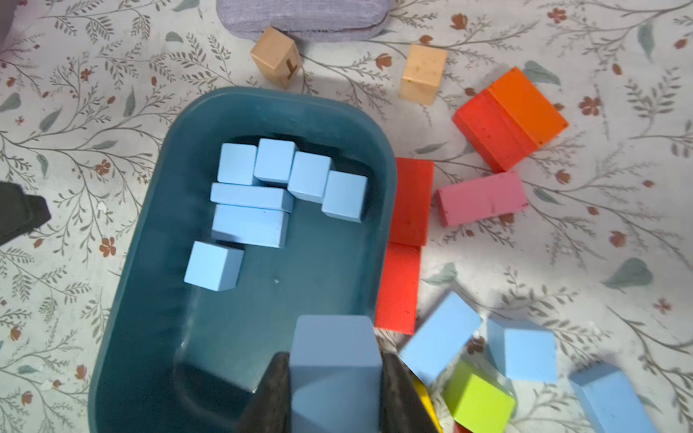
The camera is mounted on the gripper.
(1) From the camera, how far is the blue blocks seen at (249, 226) (cm)? Format: JSON
Solution: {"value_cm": 22.2}
(2) Could you check if the dark teal oblong plastic tray seen at (145, 270) is closer to the camera than 30 cm? Format: JSON
Solution: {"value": true}
(3) How far away does the spot at (390, 33) sit from the point where this was shot (cm)? Format: JSON
Solution: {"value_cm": 25.8}
(4) what depth is the spot at (224, 51) at
[cm] Format: JSON
Solution: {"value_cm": 27.5}
(5) ok so the spot at (55, 51) and the spot at (505, 45), which one is further away from the camera in this shot
Format: JSON
Solution: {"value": "spot at (55, 51)"}
(6) Is distance camera to the spot at (533, 196) smaller than 50 cm? Format: JSON
Solution: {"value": true}
(7) What's the distance from my viewpoint to the spot at (631, 90) (cm)? Format: JSON
Solution: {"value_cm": 23.0}
(8) How far is the spot at (158, 317) from me, looking through this camera (cm)? Format: JSON
Solution: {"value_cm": 20.5}
